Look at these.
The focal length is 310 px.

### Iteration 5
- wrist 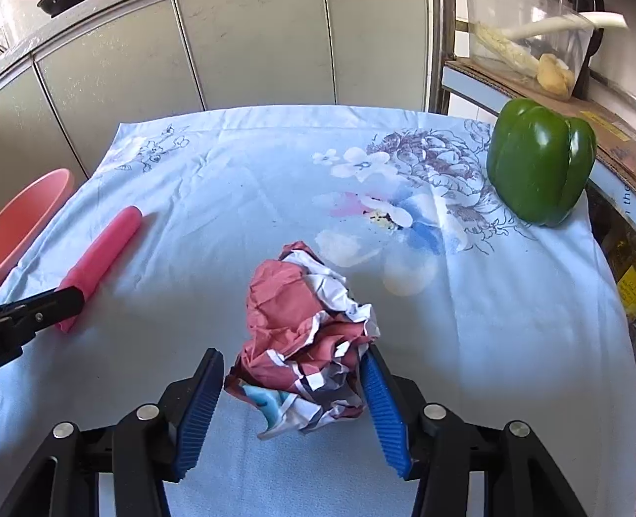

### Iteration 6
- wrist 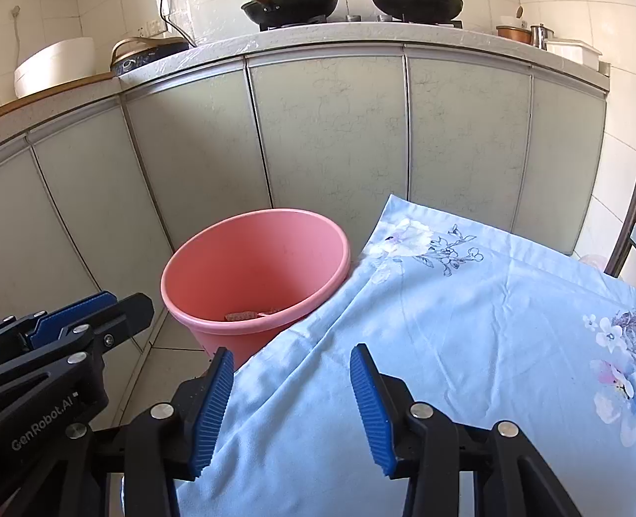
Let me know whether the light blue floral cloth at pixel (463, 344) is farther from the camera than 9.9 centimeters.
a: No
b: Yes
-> b
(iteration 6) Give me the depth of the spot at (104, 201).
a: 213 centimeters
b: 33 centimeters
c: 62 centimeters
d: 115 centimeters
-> c
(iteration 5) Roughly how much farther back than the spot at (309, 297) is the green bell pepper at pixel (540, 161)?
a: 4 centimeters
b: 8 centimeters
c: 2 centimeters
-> a
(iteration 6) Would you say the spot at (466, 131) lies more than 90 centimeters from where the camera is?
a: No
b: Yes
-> a
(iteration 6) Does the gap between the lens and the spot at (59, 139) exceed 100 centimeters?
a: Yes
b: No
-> b
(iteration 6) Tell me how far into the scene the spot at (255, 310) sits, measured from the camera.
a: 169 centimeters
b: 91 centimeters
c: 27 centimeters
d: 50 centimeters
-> d
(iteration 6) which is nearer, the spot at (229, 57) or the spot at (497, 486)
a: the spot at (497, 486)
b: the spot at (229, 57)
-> a
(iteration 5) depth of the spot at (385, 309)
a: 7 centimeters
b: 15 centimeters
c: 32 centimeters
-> b
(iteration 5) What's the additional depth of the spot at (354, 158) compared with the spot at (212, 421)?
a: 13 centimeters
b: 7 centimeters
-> a
